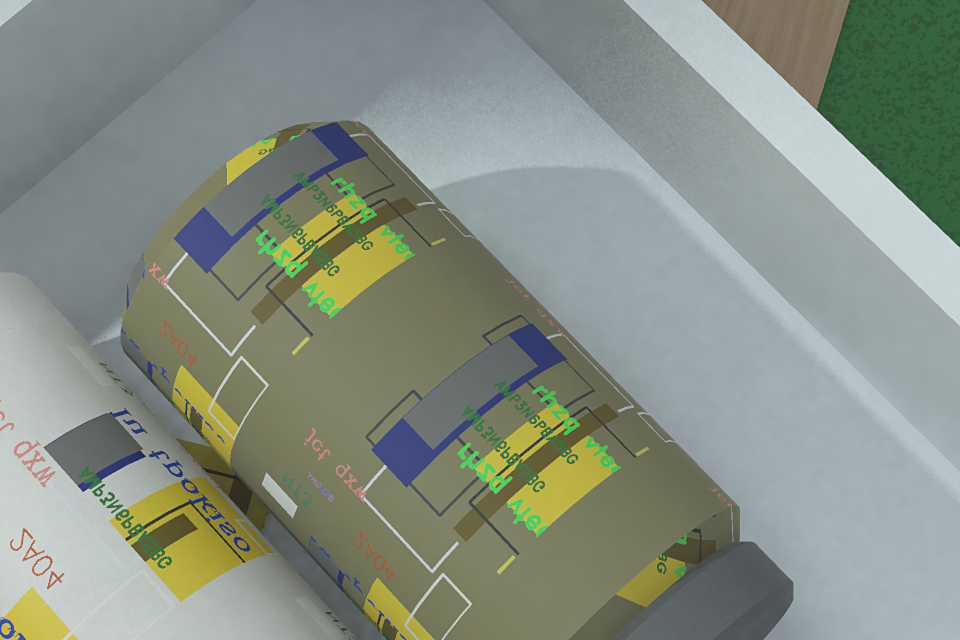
The distance between the lens and the surface at (x=303, y=510) is 50.4 cm.
The distance between the lens and the surface at (x=955, y=176) is 57.8 cm.
The distance between the lens and the surface at (x=344, y=161) is 51.4 cm.
The distance between the lens and the surface at (x=212, y=26) is 58.6 cm.
The distance between the lens and the surface at (x=441, y=143) is 58.0 cm.
The distance between the lens and the surface at (x=486, y=547) is 48.3 cm.
